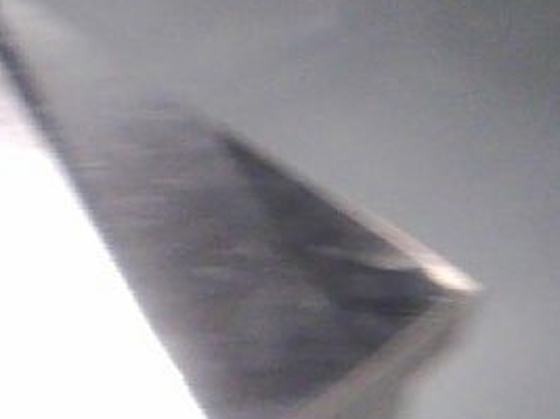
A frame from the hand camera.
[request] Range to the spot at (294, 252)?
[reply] The spot at (294, 252) sits about 0.48 m away.
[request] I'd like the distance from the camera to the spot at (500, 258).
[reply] 1.77 m or so.
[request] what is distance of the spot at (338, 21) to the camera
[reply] Somewhere near 2.36 m.
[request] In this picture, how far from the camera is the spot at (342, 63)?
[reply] Somewhere near 2.22 m.
